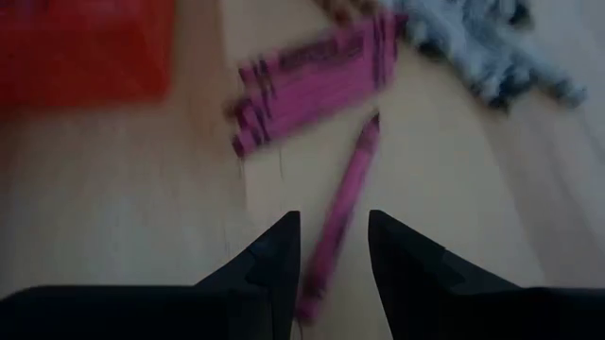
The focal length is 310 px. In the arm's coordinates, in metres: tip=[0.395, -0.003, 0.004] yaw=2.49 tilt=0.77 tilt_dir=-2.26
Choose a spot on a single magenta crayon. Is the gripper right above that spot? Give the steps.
Single magenta crayon: at (345, 208)
Spot straight below the gripper: (333, 229)
Gap right in the image ~ 0.005 m
Gap up in the image ~ 0.009 m
Image right, in the arm's axes = (cos(yaw), sin(yaw)) = (cos(2.49), sin(2.49)) = (-0.795, 0.606)
Image up, in the arm's axes = (-sin(yaw), cos(yaw)) = (-0.606, -0.795)
Move = gap right * image right + gap up * image up = 0.005 * (-0.795, 0.606) + 0.009 * (-0.606, -0.795) = (-0.009, -0.004) m
Target = tip + move = (0.395, -0.003) + (-0.009, -0.004) = (0.386, -0.007) m
Length of the move = sqrt((-0.009)**2 + (-0.004)**2) = 0.010 m
Lined up (within 0.02 m)? 0.010 < 0.02, so yes
